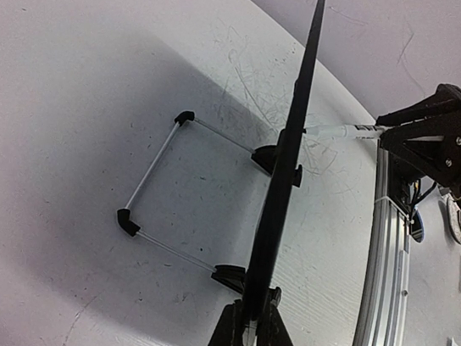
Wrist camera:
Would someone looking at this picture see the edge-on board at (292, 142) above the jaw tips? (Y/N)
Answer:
Y
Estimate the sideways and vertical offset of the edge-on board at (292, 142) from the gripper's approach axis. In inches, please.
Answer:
right 0.5 in, up 2.2 in
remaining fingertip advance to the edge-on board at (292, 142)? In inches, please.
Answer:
roughly 0.9 in
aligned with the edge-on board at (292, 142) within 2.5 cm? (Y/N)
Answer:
N
